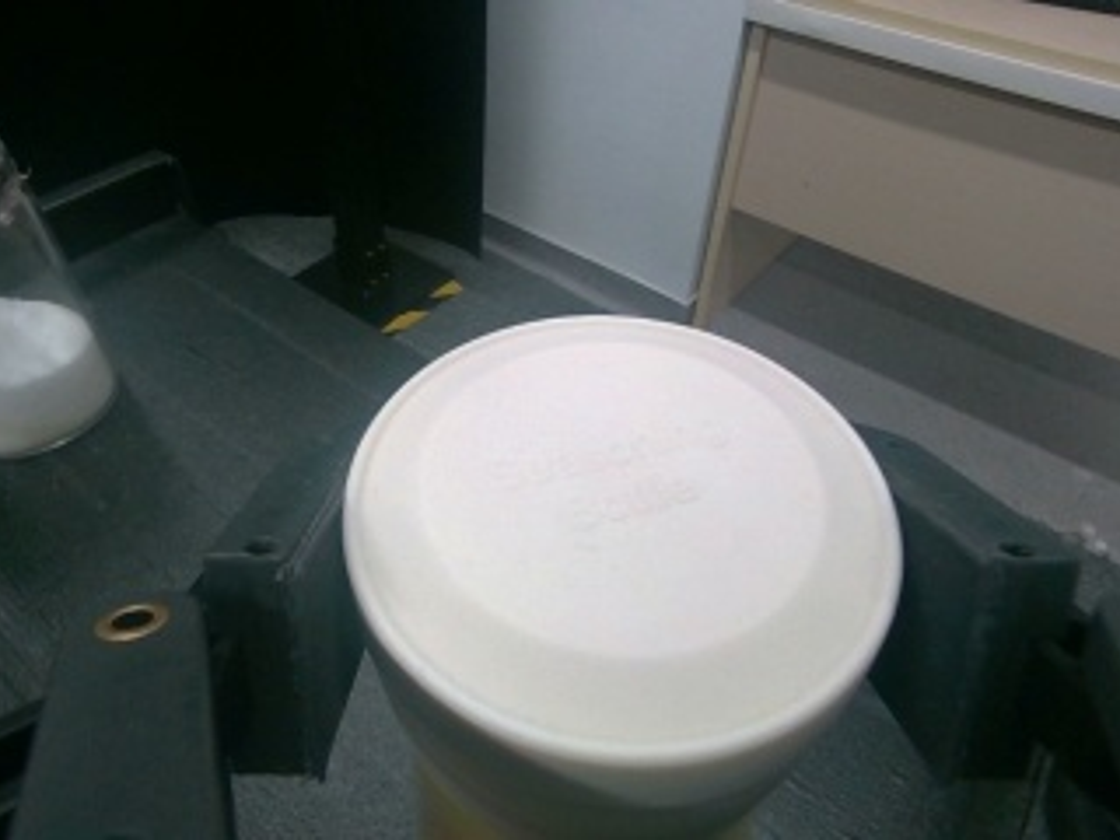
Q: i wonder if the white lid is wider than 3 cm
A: yes
